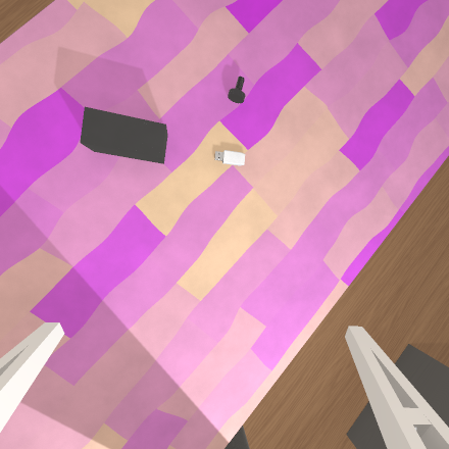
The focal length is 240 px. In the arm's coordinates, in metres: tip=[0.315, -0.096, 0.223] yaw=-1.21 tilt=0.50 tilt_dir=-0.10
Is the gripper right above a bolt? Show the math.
Bolt: at (237, 92)
Where the gripper would land: (185, 236)
Error right in the image ≈ 0.066 m
Error up in the image ≈ 0.201 m
Image right, in the arm's axes = (cos(yaw), sin(yaw)) = (cos(-1.21), sin(-1.21)) = (0.353, -0.936)
Image up, in the arm's axes = (-sin(yaw), cos(yaw)) = (0.936, 0.353)
Move = error right * image right + error up * image up = 0.066 * (0.353, -0.936) + 0.201 * (0.936, 0.353) = (0.211, 0.009) m
Goal = tip + move = (0.315, -0.096) + (0.211, 0.009) = (0.526, -0.087) m
Distance to move = sqrt(0.211^2 + 0.009^2) = 0.211 m
Lined up (within 0.02 m)? 0.211 >= 0.02, so no
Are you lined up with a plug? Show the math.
Plug: at (231, 157)
Where the gripper would land: (185, 236)
Error right in the image ≈ 0.062 m
Error up in the image ≈ 0.114 m
Image right, in the arm's axes = (cos(yaw), sin(yaw)) = (cos(-1.21), sin(-1.21)) = (0.353, -0.936)
Image up, in the arm's axes = (-sin(yaw), cos(yaw)) = (0.936, 0.353)
Move = error right * image right + error up * image up = 0.062 * (0.353, -0.936) + 0.114 * (0.936, 0.353) = (0.129, -0.018) m
Goal = tip + move = (0.315, -0.096) + (0.129, -0.018) = (0.444, -0.114) m
Distance to move = sqrt(0.129^2 + (-0.018)^2) = 0.130 m
Lined up (within 0.02 m)? 0.130 >= 0.02, so no
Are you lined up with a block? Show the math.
Block: at (123, 136)
Where the gripper would land: (185, 236)
Error right in the image ≈ -0.071 m
Error up in the image ≈ 0.122 m
Image right, in the arm's axes = (cos(yaw), sin(yaw)) = (cos(-1.21), sin(-1.21)) = (0.353, -0.936)
Image up, in the arm's axes = (-sin(yaw), cos(yaw)) = (0.936, 0.353)
Move = error right * image right + error up * image up = -0.071 * (0.353, -0.936) + 0.122 * (0.936, 0.353) = (0.089, 0.110) m
Goal = tip + move = (0.315, -0.096) + (0.089, 0.110) = (0.404, 0.014) m
Distance to move = sqrt(0.089^2 + 0.110^2) = 0.141 m
Lined up (within 0.02 m)? 0.141 >= 0.02, so no
